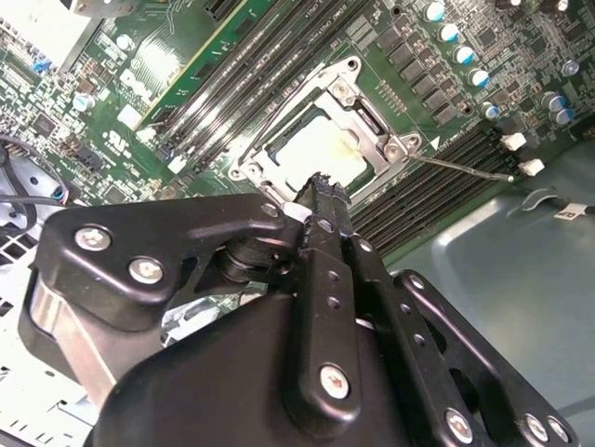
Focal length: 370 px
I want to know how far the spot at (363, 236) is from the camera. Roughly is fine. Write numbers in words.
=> Twenty-five centimetres.
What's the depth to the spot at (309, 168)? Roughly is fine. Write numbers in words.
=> Twenty-two centimetres.
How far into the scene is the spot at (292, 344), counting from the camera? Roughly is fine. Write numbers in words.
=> Seven centimetres.
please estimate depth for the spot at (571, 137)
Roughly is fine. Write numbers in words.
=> Twenty-one centimetres.
